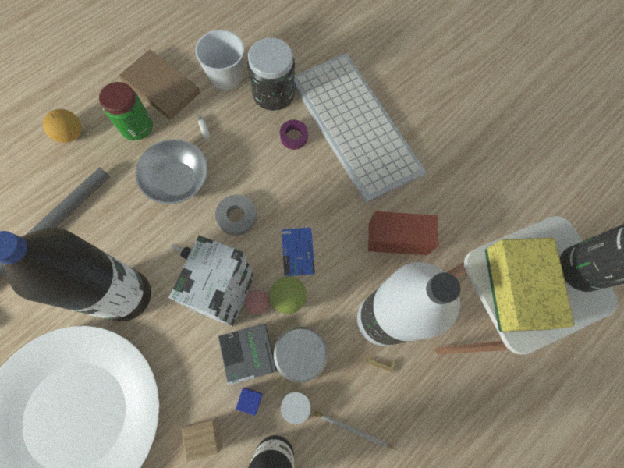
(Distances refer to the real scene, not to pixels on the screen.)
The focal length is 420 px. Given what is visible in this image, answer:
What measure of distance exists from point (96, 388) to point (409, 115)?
0.738m

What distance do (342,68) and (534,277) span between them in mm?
587

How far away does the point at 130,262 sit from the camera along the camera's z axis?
28.46 inches

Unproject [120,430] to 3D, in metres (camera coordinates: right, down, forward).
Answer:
(-0.294, 0.301, 0.642)

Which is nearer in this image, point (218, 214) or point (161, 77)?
point (218, 214)

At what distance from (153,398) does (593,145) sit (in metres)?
0.924

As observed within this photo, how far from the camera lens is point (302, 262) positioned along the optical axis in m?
0.734

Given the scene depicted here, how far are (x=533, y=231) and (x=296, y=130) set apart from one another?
47.9 centimetres

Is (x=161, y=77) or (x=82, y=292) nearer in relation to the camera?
(x=82, y=292)

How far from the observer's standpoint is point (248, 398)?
637 mm

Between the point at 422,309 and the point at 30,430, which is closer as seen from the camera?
the point at 422,309

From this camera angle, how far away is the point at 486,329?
71.2cm

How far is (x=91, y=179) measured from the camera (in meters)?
0.738

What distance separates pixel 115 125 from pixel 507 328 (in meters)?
0.695

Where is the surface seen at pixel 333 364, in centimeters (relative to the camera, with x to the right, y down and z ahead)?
(3.5, 21.4, 68.6)

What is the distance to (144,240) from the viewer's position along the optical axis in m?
0.735

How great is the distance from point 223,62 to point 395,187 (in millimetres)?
427

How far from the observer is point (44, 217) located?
71.7 centimetres

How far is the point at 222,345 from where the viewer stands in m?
0.662

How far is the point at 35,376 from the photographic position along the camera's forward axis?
656 mm

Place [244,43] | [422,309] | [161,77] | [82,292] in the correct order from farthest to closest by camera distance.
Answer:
[244,43] > [161,77] > [82,292] > [422,309]

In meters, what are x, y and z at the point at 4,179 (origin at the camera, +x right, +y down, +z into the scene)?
(-0.558, -0.100, 0.759)

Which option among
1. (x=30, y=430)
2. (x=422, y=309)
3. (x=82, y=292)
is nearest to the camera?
(x=422, y=309)
